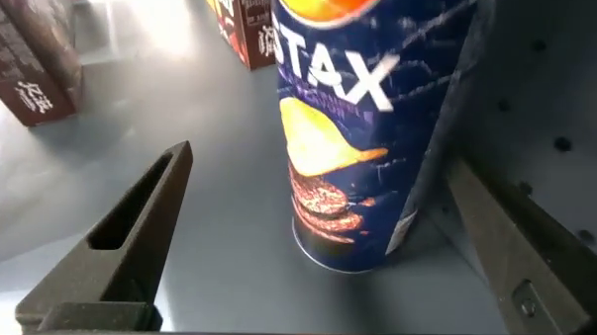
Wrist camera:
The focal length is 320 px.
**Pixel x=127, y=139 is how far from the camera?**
10.6in

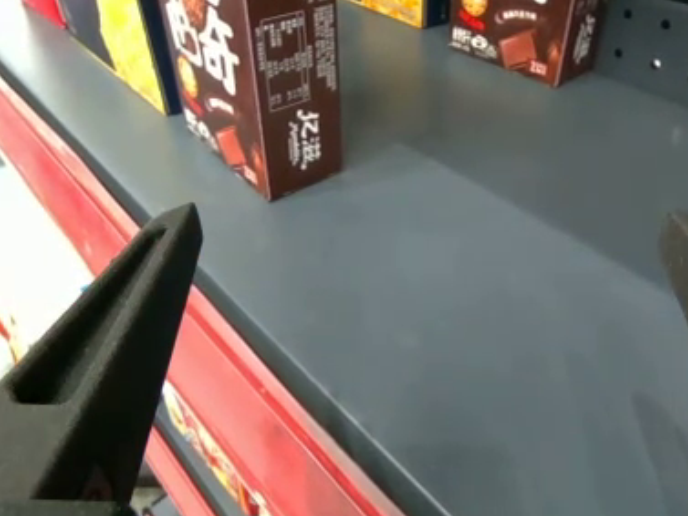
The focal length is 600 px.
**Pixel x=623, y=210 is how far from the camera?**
11.1in

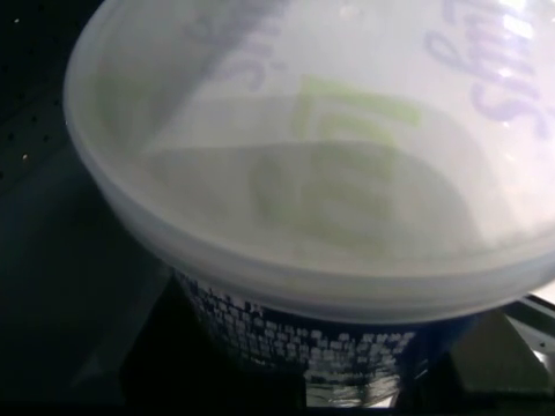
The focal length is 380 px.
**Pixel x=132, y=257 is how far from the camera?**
11.8in

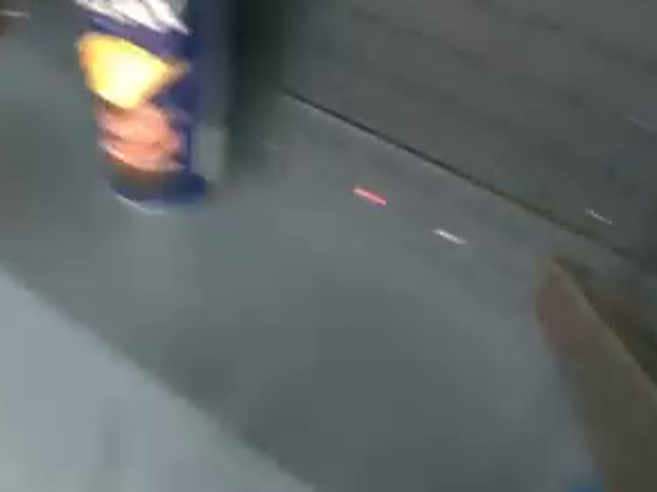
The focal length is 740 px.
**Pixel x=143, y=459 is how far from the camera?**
12.8in

